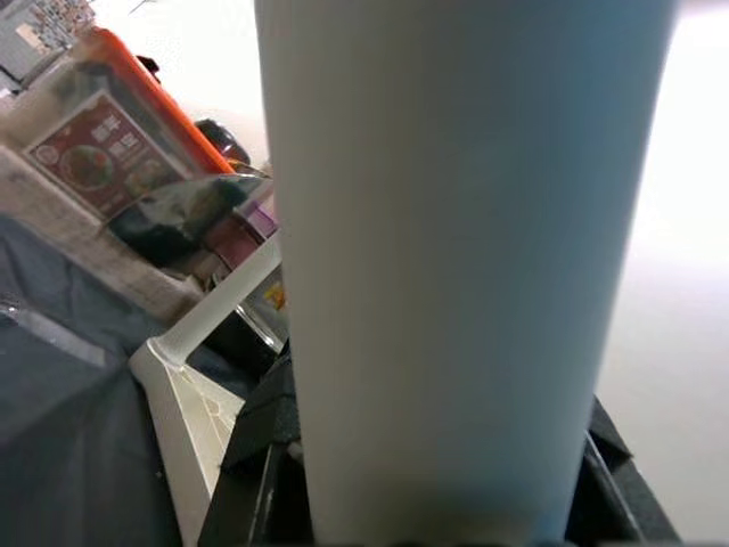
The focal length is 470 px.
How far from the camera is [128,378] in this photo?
492mm

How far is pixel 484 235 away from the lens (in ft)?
0.16

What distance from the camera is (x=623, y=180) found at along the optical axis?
0.05 metres

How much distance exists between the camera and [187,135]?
950mm

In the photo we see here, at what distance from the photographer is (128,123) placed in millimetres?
885

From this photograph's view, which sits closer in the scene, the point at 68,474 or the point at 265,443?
the point at 265,443

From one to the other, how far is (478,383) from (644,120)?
0.03 metres

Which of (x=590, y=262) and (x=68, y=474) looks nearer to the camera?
(x=590, y=262)

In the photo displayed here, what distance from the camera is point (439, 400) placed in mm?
56

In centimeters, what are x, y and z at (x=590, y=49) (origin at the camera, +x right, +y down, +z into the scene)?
(2.0, -2.1, 4.3)

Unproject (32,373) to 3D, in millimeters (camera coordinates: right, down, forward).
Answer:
(-265, 79, 368)

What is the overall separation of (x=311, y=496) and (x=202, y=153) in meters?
1.02

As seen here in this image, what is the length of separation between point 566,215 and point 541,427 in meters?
0.03

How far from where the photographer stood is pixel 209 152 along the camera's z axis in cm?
98.5

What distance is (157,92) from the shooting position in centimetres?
89.4

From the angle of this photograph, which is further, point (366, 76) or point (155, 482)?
point (155, 482)

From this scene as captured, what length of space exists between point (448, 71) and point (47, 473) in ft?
1.20

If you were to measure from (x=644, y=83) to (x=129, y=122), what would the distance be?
3.293ft

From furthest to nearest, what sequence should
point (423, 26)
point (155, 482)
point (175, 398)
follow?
point (175, 398) → point (155, 482) → point (423, 26)

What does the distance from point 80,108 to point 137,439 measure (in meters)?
0.69

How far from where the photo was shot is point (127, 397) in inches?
18.12

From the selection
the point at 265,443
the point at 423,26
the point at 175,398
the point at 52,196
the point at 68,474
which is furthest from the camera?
the point at 52,196

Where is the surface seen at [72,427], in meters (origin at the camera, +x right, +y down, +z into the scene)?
(-0.227, 0.118, 0.356)
